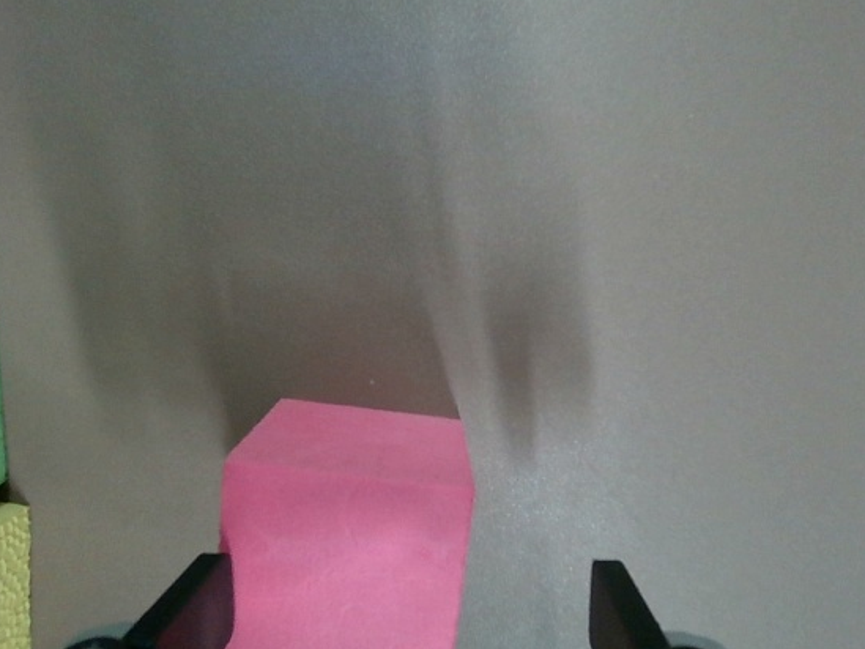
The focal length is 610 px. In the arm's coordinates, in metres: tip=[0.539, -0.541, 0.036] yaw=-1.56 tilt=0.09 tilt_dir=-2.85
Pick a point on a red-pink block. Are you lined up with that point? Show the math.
Red-pink block: pixel (348, 548)
Where the gripper would land: (412, 590)
Gap right in the picture: about -0.014 m
Gap up in the picture: about 0.021 m
Picture right, in the arm's axes = (cos(yaw), sin(yaw)) = (cos(-1.56), sin(-1.56)) = (0.011, -1.000)
Picture up, in the arm's axes = (-sin(yaw), cos(yaw)) = (1.000, 0.011)
Move = gap right * picture right + gap up * picture up = -0.014 * (0.011, -1.000) + 0.021 * (1.000, 0.011) = (0.021, 0.014) m
Goal = tip + move = (0.539, -0.541) + (0.021, 0.014) = (0.560, -0.527) m
Distance to move = sqrt(0.021^2 + 0.014^2) = 0.025 m
Lined up (within 0.02 m)? 0.025 >= 0.02, so no
